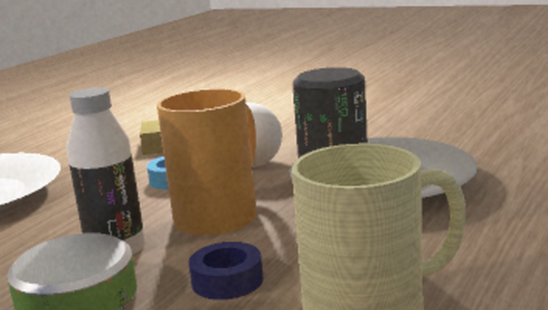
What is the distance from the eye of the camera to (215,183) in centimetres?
57.6

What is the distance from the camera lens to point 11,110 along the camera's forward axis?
3.483ft

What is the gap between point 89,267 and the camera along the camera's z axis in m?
0.474

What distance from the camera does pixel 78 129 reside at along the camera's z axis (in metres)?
0.534

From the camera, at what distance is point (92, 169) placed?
535mm

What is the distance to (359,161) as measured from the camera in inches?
17.90

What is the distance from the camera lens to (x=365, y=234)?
39.3 centimetres

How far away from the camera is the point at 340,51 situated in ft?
4.189
